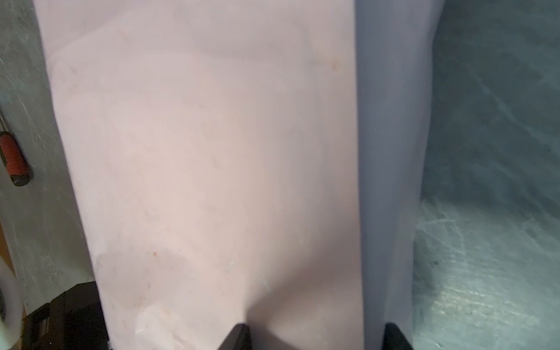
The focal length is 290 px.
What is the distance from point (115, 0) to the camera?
0.288ft

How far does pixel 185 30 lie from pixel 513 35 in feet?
0.368

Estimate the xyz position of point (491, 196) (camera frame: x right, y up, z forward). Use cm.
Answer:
(8.8, -0.8, 11.1)

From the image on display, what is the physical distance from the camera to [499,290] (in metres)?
0.115

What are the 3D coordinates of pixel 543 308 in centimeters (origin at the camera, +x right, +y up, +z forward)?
(10.9, -5.2, 10.7)

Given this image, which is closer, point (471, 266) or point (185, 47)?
point (185, 47)

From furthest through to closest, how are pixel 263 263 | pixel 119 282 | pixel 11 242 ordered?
pixel 11 242, pixel 119 282, pixel 263 263

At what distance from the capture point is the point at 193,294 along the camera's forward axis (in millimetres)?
107

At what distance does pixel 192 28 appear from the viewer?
0.239 feet

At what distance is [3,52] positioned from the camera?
379mm

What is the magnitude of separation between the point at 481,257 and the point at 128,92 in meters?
0.148

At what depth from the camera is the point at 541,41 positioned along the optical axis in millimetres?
92

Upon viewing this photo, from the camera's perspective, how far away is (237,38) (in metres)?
0.066

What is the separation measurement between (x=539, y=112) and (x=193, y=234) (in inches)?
5.11

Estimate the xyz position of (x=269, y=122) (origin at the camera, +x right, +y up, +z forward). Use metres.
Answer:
(-0.002, 0.012, 0.068)

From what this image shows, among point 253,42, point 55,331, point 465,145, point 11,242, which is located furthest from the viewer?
point 11,242

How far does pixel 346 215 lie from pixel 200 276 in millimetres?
58

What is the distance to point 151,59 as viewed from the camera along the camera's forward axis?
0.085 m

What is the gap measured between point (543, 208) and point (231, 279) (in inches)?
4.69

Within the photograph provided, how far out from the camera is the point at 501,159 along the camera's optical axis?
0.348 ft

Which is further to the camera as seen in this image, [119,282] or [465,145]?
[119,282]

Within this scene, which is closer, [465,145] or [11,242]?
[465,145]

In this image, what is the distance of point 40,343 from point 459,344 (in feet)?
0.778
